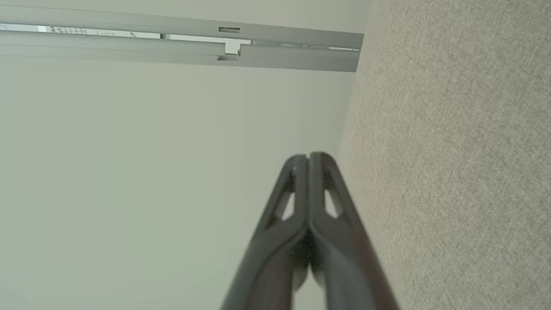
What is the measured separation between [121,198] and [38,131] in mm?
193

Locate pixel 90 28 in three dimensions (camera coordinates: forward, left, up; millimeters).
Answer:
(625, 280, 190)

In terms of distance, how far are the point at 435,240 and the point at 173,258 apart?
30.58 inches

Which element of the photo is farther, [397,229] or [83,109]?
[83,109]

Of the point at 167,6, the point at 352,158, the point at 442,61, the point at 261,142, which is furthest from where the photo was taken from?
the point at 261,142

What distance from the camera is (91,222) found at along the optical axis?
33.04 inches

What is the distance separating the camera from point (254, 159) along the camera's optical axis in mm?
800

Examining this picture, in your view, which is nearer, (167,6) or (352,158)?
(352,158)

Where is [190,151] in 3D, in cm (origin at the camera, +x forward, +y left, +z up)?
(77.1, 15.5, 0.5)

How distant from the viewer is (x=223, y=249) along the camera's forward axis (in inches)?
36.54

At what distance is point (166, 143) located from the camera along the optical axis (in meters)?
0.76

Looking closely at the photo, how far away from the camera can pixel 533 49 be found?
6.65 inches

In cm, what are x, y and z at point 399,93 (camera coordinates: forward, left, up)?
(29.3, -9.0, 4.4)

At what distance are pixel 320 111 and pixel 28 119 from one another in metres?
0.50

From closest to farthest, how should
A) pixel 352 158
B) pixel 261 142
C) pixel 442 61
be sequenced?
pixel 442 61, pixel 352 158, pixel 261 142

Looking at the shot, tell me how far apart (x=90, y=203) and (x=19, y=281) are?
11.08 inches

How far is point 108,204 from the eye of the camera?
32.27 inches

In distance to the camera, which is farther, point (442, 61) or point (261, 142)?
point (261, 142)

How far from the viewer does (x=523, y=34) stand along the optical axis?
175mm

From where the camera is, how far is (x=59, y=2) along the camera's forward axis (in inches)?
23.59

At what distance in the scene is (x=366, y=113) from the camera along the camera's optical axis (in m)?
0.36

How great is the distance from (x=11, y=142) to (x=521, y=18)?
0.78 meters

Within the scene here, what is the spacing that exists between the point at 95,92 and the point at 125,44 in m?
0.10
